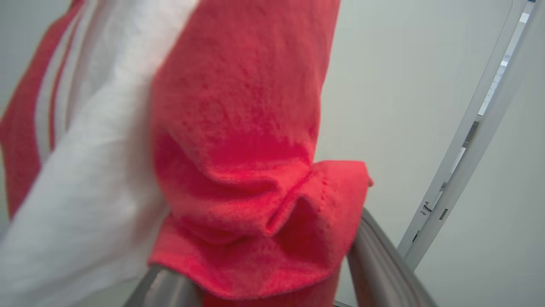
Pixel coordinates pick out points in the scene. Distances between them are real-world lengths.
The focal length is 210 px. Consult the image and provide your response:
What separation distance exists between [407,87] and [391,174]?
23.3 cm

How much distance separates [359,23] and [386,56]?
0.11 m

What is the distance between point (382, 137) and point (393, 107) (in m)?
0.08

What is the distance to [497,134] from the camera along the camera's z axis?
501mm

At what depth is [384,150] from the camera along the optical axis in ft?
1.87

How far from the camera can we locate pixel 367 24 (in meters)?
0.51

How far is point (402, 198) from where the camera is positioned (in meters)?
0.58

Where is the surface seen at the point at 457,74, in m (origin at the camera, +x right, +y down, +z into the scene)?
(0.460, -0.195, 0.498)

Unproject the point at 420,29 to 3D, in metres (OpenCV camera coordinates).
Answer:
(0.364, -0.301, 0.492)

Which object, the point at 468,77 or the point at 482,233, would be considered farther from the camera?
the point at 482,233

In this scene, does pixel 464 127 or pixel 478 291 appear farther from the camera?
pixel 478 291

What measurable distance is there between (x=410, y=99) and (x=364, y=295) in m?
0.60

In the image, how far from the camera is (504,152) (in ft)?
1.65

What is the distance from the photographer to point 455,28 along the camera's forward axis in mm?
476

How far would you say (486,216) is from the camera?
0.54 m

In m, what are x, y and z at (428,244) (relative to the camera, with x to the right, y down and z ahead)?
(0.455, 0.267, 0.590)

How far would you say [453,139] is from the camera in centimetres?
53.0

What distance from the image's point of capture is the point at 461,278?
22.99 inches

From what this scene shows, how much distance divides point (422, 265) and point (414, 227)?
0.13 metres

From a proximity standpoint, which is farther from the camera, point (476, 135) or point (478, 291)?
point (478, 291)

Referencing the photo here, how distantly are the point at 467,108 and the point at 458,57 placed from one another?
0.13m
